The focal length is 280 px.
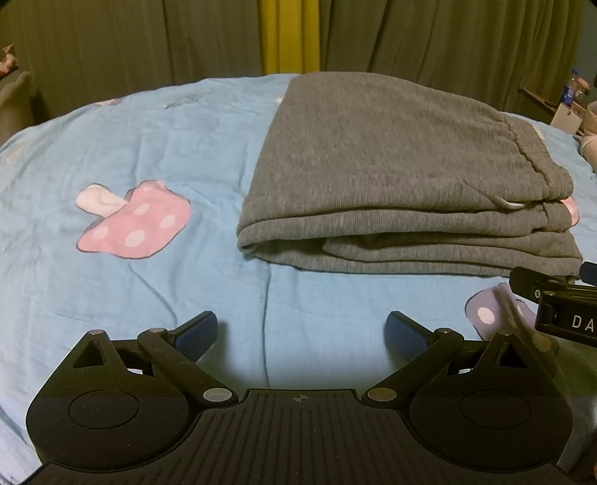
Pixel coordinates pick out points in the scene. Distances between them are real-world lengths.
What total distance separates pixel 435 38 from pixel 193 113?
44.47 inches

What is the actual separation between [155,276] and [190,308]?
0.041m

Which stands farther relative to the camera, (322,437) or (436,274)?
(436,274)

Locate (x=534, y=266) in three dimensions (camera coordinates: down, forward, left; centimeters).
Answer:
(1.6, 18.2, -20.9)

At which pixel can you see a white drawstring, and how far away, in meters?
(511, 203), 0.175 meters

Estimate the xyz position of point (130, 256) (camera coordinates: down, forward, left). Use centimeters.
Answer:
(0.6, 19.4, 13.5)

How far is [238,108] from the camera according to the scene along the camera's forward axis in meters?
0.361

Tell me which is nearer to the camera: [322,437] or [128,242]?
[322,437]

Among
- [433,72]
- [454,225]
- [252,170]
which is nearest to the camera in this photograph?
[454,225]

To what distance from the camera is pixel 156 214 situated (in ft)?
0.733

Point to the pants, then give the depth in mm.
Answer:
[392,175], 179 mm

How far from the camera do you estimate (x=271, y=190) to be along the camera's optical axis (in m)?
0.198

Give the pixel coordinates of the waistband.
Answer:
(537, 164)

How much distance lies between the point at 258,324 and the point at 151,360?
0.098 m

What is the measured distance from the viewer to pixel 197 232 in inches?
8.51

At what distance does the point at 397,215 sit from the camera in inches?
6.66

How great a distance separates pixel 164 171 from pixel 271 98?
0.218 metres

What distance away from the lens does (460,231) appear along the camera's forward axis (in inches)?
6.95

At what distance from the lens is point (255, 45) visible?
88.0cm

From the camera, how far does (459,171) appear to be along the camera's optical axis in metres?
0.216

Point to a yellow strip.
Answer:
(289, 36)
